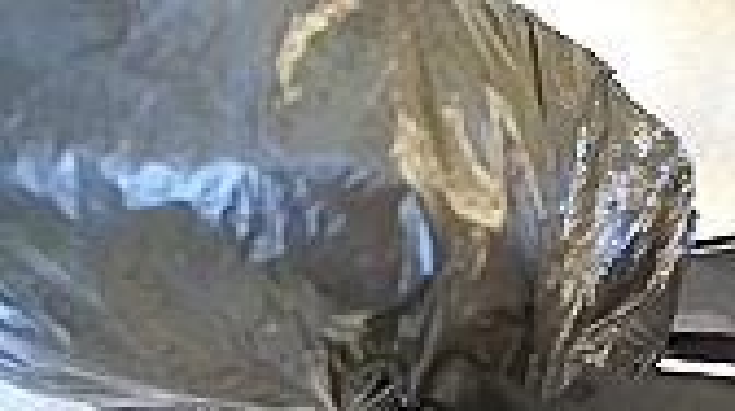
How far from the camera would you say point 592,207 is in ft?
0.430

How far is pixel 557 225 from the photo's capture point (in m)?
0.125

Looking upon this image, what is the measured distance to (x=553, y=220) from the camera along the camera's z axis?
0.409 feet

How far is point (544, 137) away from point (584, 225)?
0.103 ft

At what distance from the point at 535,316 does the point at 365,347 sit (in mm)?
56

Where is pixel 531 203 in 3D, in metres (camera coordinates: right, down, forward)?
(0.051, -0.001, 0.122)

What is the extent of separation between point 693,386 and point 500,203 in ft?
0.203

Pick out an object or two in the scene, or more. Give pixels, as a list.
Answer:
- trash bag (483,190)

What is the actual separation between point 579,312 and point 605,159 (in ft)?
0.172

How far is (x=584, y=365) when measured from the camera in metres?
0.131

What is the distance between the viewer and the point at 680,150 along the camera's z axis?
0.154m

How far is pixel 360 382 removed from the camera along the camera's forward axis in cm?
13.9

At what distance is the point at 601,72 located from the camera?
0.477ft

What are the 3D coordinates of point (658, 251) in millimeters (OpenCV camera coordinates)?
(108, 17, 147)

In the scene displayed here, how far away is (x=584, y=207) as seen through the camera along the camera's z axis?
0.425 ft
